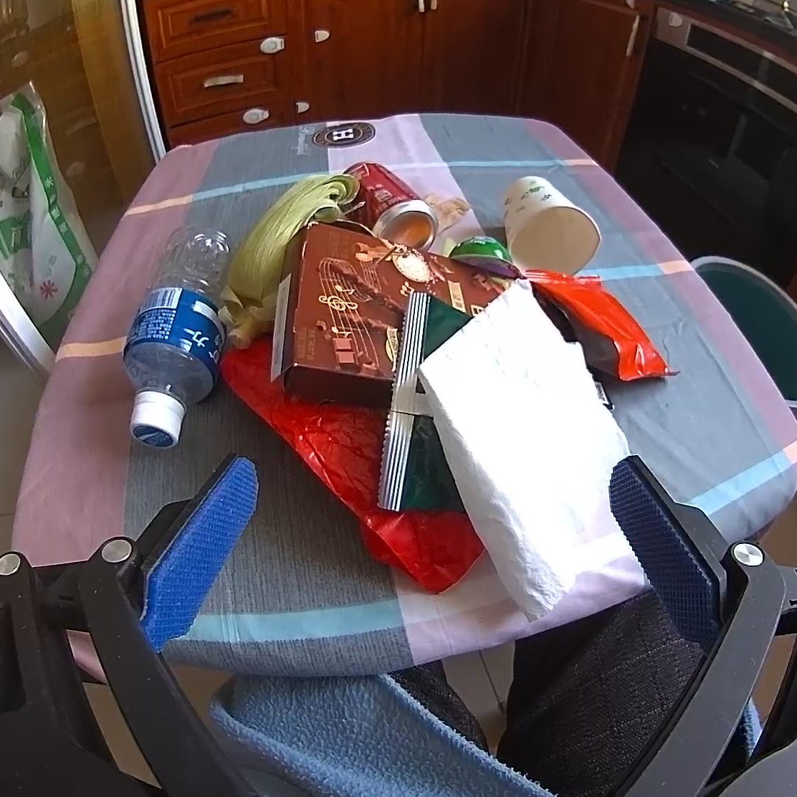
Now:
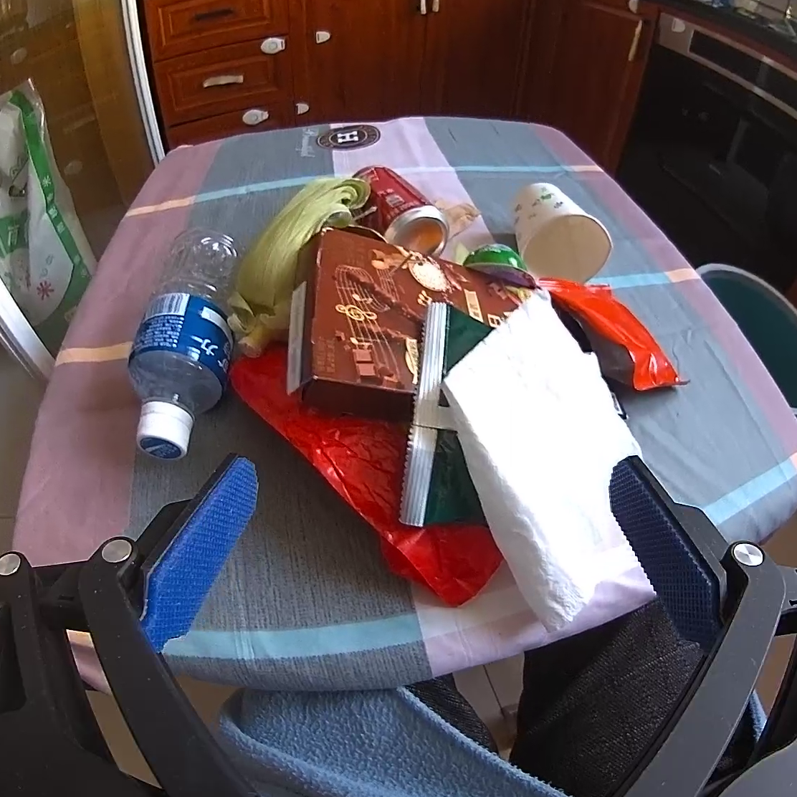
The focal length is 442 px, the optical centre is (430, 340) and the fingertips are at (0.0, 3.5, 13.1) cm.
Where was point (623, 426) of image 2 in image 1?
[608, 416]
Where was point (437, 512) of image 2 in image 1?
[415, 497]
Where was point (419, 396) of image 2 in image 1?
[397, 384]
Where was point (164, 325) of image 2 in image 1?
[157, 318]
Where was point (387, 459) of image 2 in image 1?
[368, 446]
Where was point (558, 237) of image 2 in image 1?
[547, 230]
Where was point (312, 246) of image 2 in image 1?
[298, 240]
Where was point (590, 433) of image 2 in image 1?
[571, 421]
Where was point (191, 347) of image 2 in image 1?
[183, 339]
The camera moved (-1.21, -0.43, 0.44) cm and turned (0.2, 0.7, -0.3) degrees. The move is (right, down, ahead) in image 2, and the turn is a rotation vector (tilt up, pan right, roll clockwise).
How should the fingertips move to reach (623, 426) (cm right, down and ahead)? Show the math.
In image 1: (608, 416)
Lens distortion: too large to triangulate
Depth ≈ 23.5 cm
Right of the camera ≈ 11.1 cm
Down from the camera ≈ 5.0 cm
From the fingertips = (right, down, depth) − fingertips = (11.1, 5.0, 23.5) − (0.0, 3.5, 13.1) = (11.1, 1.5, 10.4) cm
Between the fingers? no
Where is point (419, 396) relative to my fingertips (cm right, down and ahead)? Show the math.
In image 1: (397, 384)
Lens distortion: small
With the camera's turn undone = (397, 384) rotated by (-0.2, -0.7, 0.3) degrees = (391, 385)
Shift in x = 391 − 419 = -28 px
Pixels from centre = 391 − 430 = -39 px
Depth = (focal length × move right − pixels from centre × move ahead) / shift = (442 × (-1.21) − (-39) × 0.44) / (-28) = (-534.82 − (-17.16)) / (-28) = -517.66 / (-28) = 18.5 cm
Right of the camera = (x − centre x) × depth / focal length = (419 − 430) × 18.5 / 442 = -0.5 cm
Down from the camera = (y − centre y) × depth / focal length = (396 − 340) × 18.5 / 442 = 2.3 cm
From the fingertips = (right, down, depth) − fingertips = (-0.5, 2.3, 18.5) − (0.0, 3.5, 13.1) = (-0.5, -1.2, 5.4) cm
Between the fingers? no
